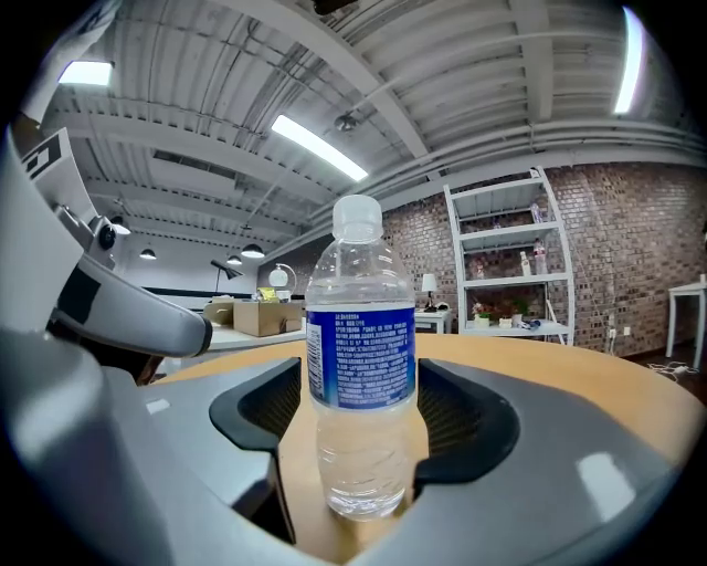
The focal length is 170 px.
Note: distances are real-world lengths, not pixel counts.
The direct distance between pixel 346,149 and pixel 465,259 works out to 2.16 meters.
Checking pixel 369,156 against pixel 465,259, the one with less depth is pixel 465,259.
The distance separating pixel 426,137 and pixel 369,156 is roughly 0.85 meters.
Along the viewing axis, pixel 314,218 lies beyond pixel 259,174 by 1.43 meters.
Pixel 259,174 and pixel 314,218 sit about 1.53 meters from each other.
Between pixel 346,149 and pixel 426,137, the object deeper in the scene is pixel 346,149.
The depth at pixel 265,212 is 3.55 meters.
